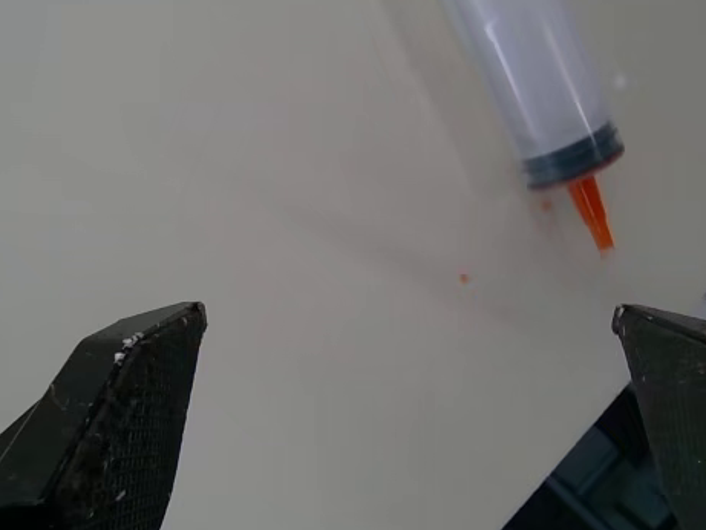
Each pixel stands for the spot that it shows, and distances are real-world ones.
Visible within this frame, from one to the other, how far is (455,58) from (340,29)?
45mm

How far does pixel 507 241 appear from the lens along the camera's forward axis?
24.3 centimetres

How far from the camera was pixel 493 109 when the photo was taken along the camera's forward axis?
237 mm

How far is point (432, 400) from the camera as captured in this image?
9.68 inches

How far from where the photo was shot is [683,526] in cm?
8.1

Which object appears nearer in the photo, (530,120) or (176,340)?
(176,340)

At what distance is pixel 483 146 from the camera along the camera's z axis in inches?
9.35

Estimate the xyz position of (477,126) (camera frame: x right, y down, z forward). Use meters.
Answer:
(0.048, -0.054, 0.236)

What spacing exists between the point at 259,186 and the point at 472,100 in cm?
8.8

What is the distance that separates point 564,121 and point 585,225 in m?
0.05

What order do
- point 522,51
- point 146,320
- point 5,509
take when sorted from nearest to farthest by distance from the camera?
point 5,509 → point 146,320 → point 522,51

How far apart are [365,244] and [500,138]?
67mm

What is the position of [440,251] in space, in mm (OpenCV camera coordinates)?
(34, -5, 239)

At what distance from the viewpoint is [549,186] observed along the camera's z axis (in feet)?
0.73

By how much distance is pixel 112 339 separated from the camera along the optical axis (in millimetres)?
77

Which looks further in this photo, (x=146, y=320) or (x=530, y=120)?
(x=530, y=120)

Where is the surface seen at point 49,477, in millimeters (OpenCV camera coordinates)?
(-29, 21, 58)

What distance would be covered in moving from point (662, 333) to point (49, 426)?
8.3cm

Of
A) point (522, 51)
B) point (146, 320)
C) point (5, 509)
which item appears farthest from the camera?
point (522, 51)

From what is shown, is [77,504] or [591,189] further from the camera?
[591,189]

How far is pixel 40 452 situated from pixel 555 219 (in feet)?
0.72

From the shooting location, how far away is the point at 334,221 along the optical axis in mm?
229

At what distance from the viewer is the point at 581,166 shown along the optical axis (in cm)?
21.5
